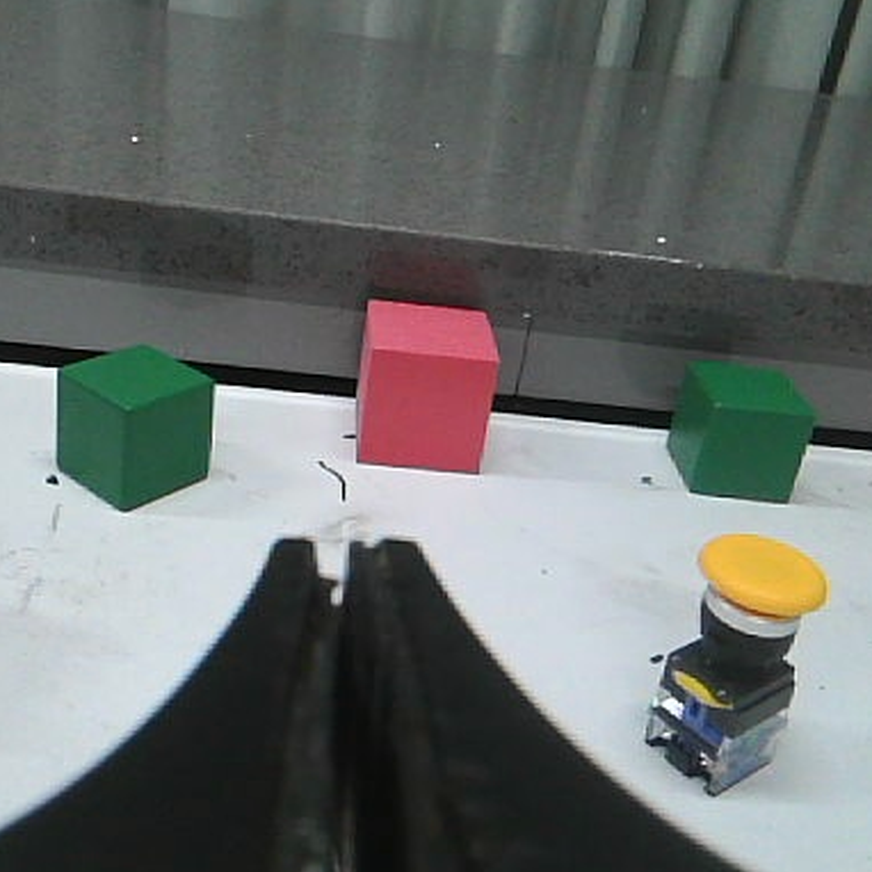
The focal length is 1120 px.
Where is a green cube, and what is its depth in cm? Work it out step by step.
Pixel: (135, 409)
Endpoints: (135, 348), (135, 505)
Span in pixels = 505 - 348 = 157 px
Physical span ≈ 6.9 cm
Distance = focal length · physical span / span in pixels = 1120 · 6.9 / 157 = 49.2 cm
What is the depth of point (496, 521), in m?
0.494
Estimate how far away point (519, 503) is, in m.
0.510
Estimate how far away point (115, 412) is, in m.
0.448
